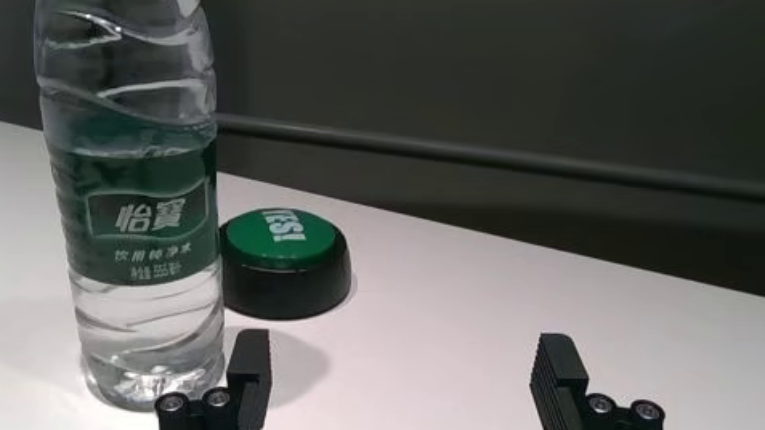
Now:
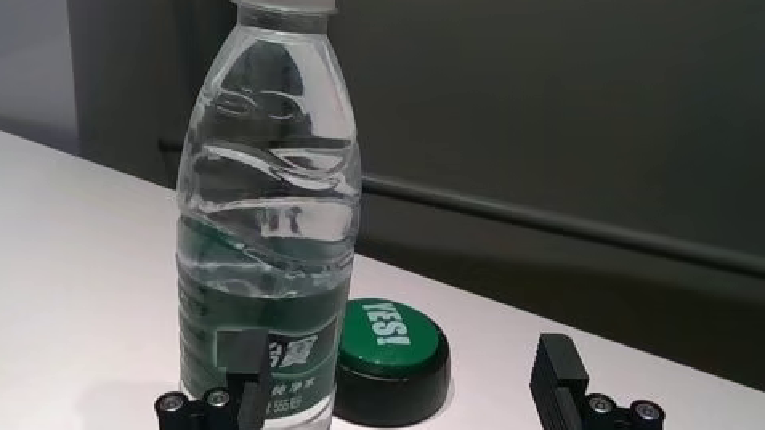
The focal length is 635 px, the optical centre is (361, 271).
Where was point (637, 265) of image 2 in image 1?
[558, 198]
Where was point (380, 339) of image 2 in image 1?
[277, 236]
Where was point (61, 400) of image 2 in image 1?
out of view
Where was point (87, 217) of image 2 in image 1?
out of view
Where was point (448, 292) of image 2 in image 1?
[356, 210]
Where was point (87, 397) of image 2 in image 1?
out of view
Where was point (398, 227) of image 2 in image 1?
[328, 182]
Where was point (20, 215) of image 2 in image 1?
out of view
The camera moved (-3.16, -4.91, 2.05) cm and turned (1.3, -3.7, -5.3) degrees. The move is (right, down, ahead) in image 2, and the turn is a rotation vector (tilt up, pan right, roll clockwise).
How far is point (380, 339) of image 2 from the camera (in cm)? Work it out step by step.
Match in image 1: (277, 236)
Lens distortion: small
Corrected for the turn = (277, 236) rotated by (-1.3, 3.7, 5.3) degrees = (321, 245)
Shift in y = 245 - 339 = -94 px
Pixels from centre = 245 - 271 = -26 px
Depth = (focal length * move down - pixels from centre * move ahead) / shift = (635 * (-4.91) - (-26) * 2.05) / (-94) = (-3117.85 - (-53.3)) / (-94) = -3064.55 / (-94) = 32.6 cm
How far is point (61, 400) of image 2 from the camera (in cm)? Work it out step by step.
Match in image 1: out of view, so can't triangulate
Depth: about 31.2 cm
